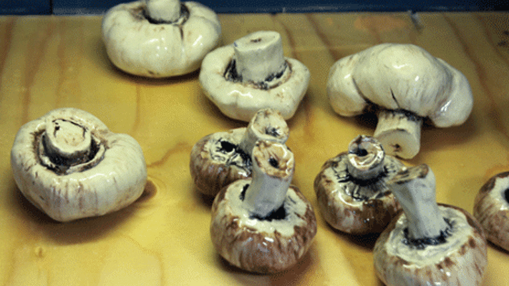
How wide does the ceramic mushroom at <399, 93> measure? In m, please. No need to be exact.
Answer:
About 0.06 m.
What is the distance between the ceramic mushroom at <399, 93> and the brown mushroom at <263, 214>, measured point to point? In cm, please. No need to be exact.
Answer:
About 9 cm.
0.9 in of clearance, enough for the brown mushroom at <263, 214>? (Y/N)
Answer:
N.
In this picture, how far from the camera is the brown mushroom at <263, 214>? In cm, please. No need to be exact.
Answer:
About 32 cm.
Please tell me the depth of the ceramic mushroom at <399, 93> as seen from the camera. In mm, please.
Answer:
About 373 mm.
